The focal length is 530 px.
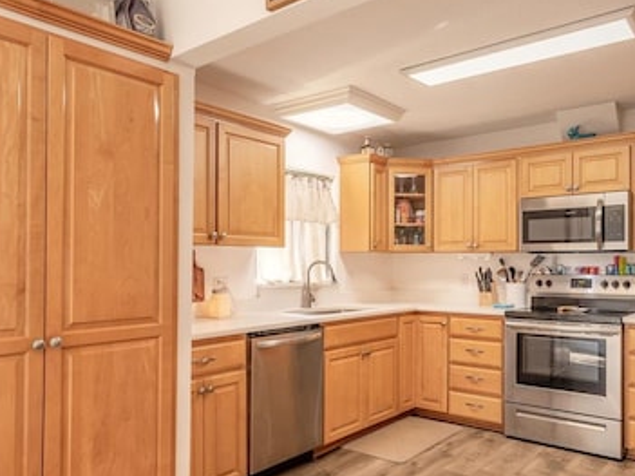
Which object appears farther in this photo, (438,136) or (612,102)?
(438,136)

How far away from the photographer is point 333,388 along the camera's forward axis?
3579mm

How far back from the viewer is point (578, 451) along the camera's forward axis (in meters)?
3.49

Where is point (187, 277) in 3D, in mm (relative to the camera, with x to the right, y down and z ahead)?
(-536, 168, 2253)

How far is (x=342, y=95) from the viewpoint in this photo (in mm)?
3587

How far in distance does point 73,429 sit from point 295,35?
2075 mm

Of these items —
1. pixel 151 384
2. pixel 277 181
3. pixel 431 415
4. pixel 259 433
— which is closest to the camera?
pixel 151 384

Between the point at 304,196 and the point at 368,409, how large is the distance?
1.75 m

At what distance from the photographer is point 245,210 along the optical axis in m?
3.38

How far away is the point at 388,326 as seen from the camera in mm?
4141

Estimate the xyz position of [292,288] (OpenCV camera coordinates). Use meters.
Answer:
(-0.19, 0.41, 4.28)

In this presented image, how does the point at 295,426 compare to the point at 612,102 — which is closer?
the point at 295,426

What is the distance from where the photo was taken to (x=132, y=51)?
2099 millimetres

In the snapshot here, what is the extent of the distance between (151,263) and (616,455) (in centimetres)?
315

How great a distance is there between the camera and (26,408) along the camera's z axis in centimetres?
174

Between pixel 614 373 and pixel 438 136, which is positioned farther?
pixel 438 136

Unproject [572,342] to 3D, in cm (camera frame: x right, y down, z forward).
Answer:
(177, 73, 357)

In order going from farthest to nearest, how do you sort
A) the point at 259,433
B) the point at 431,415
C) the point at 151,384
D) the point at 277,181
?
the point at 431,415 > the point at 277,181 > the point at 259,433 > the point at 151,384

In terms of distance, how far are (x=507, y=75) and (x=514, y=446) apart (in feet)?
8.25

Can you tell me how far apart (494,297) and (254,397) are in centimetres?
248

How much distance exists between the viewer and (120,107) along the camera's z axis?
2008 mm

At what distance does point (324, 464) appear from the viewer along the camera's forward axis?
3.38m

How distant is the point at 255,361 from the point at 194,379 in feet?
1.38
